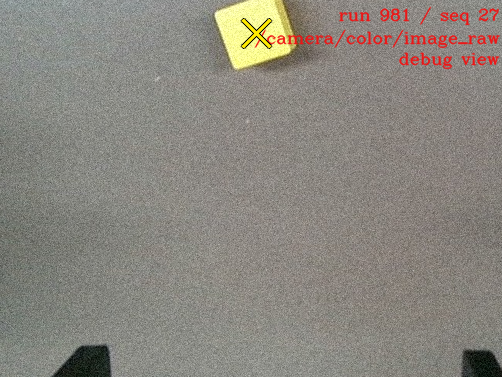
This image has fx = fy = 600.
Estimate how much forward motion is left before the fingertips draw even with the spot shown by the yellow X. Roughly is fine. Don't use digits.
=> Three hundred thirty-four millimetres.
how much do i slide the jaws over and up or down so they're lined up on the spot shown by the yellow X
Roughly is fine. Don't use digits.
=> Left: forty-six millimetres / up: one hundred fourteen millimetres.
